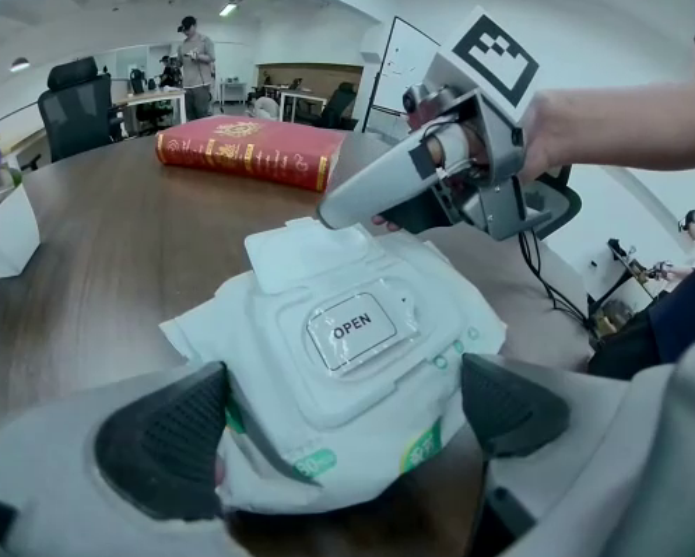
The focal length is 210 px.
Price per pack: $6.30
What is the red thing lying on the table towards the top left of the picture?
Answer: A thick red book
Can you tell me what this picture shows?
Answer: A gripper holds a white pack of wipes with its lid open above a brown table, while another hand-worn gripper reaches in from the right.
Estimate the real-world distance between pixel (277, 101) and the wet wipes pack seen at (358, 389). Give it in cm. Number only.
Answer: 457.7
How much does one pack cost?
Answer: One pack costs $6.30.
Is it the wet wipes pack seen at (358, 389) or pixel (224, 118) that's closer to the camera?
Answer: wet wipes pack seen at (358, 389)
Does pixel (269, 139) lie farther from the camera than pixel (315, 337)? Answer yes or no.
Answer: Yes.
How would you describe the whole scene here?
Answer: In a bright office-like room, a pack with an open lid is held between two gripper fingers over a round brown table, with a second gripper device close by. A large red book with gold decoration lies on the table. Behind it are office chairs, desks, a whiteboard and a person standing in a cap.
